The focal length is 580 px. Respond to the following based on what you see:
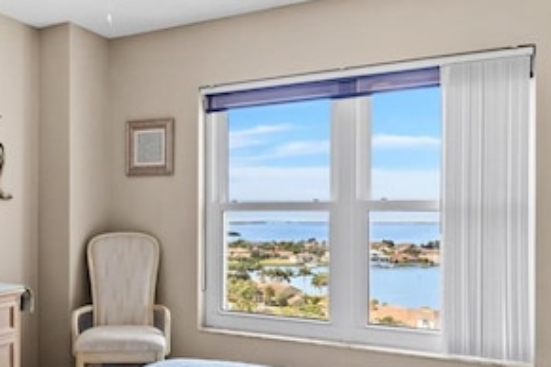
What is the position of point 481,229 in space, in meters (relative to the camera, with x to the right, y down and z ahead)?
(1.06, 0.26, 3.32)

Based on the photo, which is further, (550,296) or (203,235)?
(203,235)

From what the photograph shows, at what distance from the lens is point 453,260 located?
337 centimetres

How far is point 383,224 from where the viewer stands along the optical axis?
3629mm

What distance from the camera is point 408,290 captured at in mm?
3541

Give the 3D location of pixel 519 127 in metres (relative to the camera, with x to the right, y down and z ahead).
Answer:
(1.21, -0.26, 3.30)

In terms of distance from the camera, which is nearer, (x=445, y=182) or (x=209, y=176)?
(x=445, y=182)

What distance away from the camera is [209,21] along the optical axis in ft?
13.1

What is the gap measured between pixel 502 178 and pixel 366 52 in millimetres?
1029

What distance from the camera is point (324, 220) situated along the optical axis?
376cm

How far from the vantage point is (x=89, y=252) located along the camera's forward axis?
3842mm

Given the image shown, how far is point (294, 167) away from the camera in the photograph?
385cm

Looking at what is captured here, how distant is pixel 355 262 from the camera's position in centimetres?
366

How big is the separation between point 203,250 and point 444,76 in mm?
1800

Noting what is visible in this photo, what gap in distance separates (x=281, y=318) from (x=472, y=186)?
1.37 m

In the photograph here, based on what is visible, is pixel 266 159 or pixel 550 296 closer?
pixel 550 296

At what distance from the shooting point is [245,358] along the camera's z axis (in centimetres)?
374

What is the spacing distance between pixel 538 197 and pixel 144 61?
2592 millimetres

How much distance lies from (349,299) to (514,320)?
0.87 m

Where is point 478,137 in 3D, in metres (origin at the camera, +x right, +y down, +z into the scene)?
(1.03, -0.23, 3.35)

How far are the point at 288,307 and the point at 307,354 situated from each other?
13.3 inches
